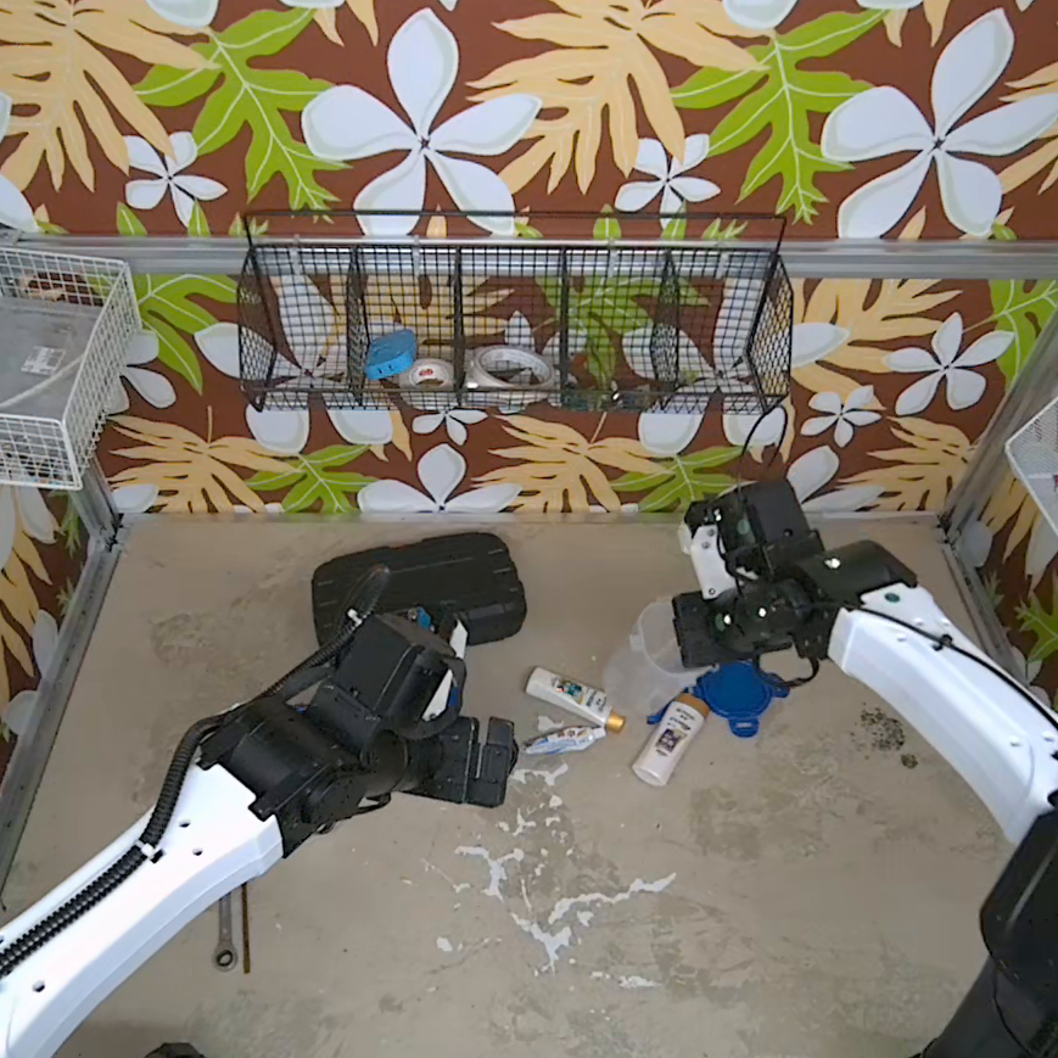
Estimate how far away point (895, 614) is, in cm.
58.7
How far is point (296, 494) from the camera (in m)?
1.251
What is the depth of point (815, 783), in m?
0.987
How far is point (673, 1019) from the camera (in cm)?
83.4
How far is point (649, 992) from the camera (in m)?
0.848
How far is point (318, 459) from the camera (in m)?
1.208
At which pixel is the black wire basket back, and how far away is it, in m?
(628, 313), 0.990 m
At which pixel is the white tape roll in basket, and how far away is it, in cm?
(504, 360), 100.3 cm
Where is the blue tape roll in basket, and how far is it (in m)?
(391, 353), 0.975 m
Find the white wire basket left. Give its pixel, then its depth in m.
(9, 365), 0.871 m
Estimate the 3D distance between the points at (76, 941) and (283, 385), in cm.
80.6
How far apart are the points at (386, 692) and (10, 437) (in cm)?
46.7
